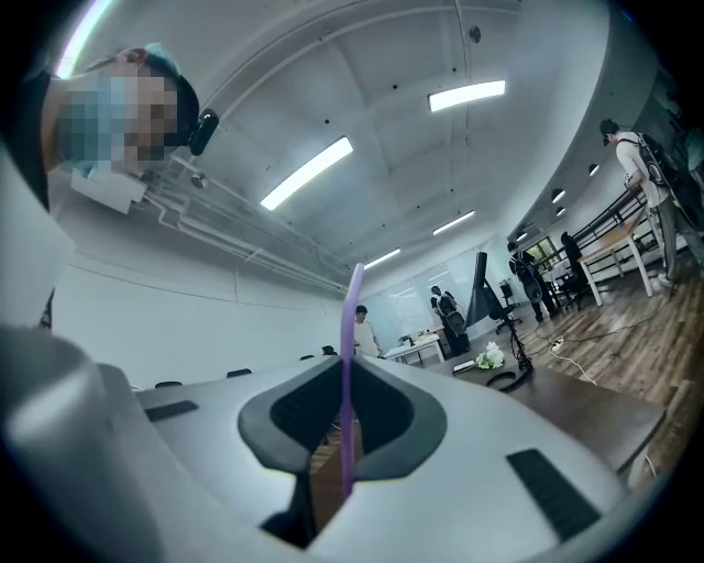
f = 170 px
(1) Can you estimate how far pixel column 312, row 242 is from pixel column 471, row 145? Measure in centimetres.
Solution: 406.0 cm
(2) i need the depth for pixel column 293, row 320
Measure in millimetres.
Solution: 3197 mm
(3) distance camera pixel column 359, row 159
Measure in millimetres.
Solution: 2509 mm
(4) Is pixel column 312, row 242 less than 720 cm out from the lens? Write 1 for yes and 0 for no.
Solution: 1
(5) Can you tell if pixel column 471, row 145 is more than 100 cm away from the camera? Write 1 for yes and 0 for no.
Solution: 1
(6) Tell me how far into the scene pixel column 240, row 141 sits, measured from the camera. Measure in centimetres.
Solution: 156.0 cm
